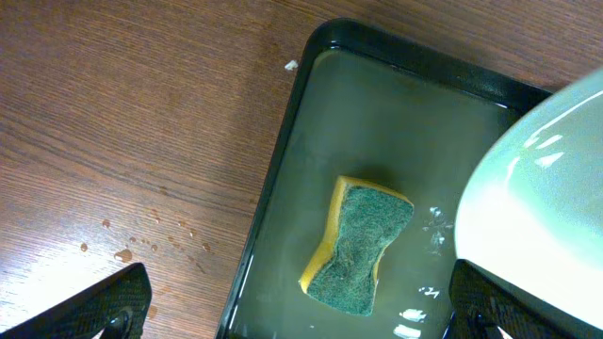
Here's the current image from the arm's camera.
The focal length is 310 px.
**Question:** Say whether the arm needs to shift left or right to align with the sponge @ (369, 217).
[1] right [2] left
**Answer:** [1] right

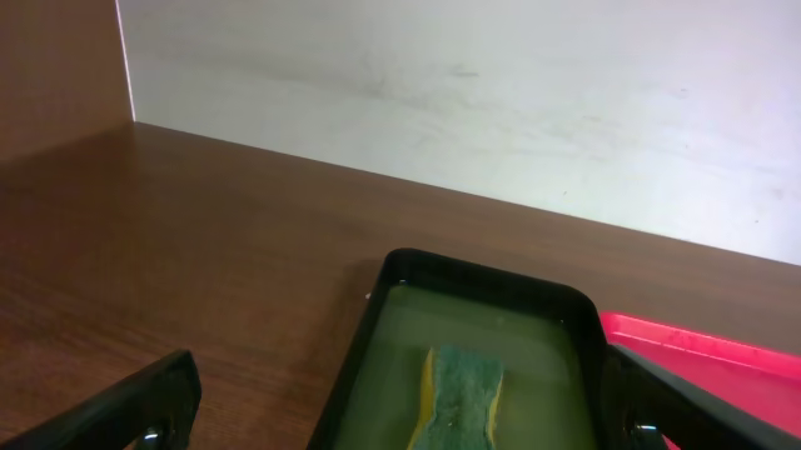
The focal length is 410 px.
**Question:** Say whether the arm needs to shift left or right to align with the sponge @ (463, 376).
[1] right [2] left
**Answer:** [1] right

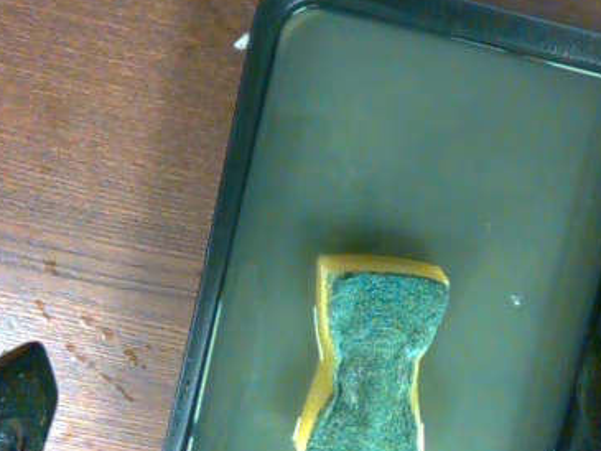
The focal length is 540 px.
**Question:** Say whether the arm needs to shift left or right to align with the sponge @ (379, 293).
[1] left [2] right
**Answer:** [2] right

